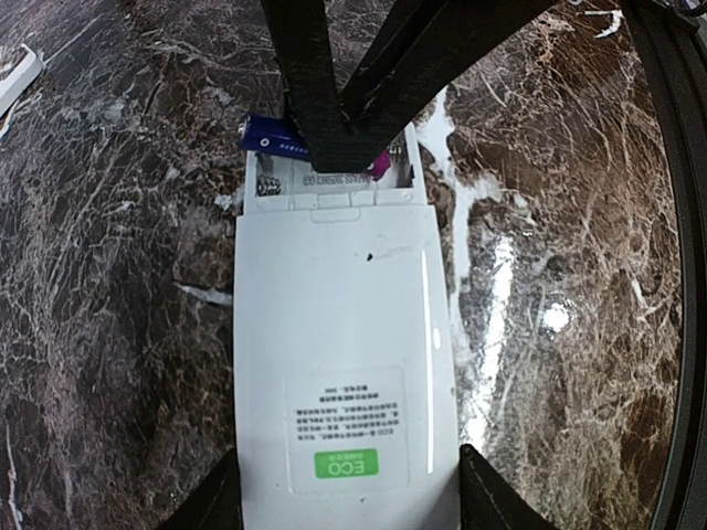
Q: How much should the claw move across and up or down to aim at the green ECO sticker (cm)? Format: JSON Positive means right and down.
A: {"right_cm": -0.4, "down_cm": -1.2}
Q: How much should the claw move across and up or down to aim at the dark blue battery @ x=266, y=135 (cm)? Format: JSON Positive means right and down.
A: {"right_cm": -2.2, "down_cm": -8.0}
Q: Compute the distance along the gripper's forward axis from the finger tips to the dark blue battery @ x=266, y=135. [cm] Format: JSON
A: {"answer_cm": 3.3}
